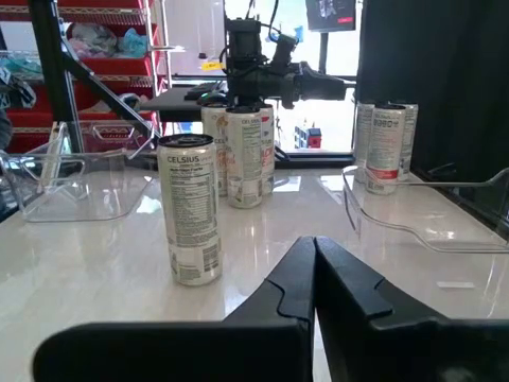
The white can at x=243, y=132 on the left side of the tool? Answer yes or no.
yes
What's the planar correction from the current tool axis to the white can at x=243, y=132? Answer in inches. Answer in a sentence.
The gripper should go 2.9 inches to the left and 1.7 inches down.
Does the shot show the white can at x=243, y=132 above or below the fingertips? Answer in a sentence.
The white can at x=243, y=132 appears above the fingertips in the shot.
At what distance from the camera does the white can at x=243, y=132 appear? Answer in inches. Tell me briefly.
20.4 inches.
